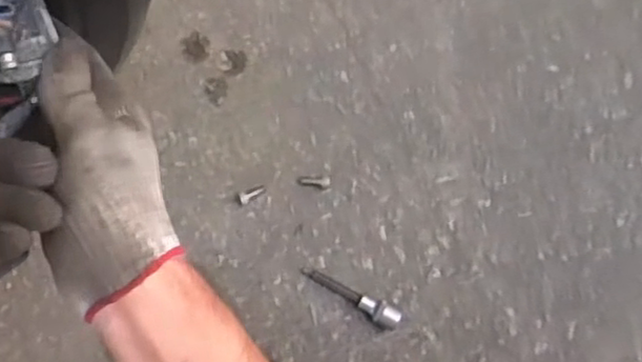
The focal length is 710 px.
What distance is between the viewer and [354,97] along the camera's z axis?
724mm

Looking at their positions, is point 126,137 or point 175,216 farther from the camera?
point 175,216

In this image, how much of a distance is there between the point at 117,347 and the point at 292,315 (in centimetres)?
34.0

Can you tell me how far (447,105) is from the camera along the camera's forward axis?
0.739 m

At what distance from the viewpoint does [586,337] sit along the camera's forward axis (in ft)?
2.309

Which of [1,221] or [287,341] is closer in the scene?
[1,221]

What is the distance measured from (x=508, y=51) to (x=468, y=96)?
6.9 cm

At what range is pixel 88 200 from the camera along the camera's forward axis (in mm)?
314

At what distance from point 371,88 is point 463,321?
244 mm

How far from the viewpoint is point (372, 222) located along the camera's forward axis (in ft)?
2.285

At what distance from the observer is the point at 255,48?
0.727m

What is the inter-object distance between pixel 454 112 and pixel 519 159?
3.17 inches

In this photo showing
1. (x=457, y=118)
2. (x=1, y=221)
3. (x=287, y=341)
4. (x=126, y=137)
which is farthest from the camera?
(x=457, y=118)

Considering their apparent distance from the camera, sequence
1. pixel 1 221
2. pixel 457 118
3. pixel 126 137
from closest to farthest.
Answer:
1. pixel 1 221
2. pixel 126 137
3. pixel 457 118

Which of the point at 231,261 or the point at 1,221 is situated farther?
the point at 231,261

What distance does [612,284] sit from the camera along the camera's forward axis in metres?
0.723

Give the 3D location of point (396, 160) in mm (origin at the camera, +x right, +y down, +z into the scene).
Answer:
(74, -21, 712)

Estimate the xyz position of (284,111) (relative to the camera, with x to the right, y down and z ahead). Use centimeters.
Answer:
(-3.8, -7.1, 71.2)

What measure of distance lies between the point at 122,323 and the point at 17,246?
6.4 cm

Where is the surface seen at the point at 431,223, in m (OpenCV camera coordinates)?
(0.106, 0.041, 0.707)

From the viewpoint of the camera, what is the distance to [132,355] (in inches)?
13.23

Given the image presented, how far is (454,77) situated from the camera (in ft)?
2.462

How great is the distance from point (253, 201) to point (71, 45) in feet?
1.174
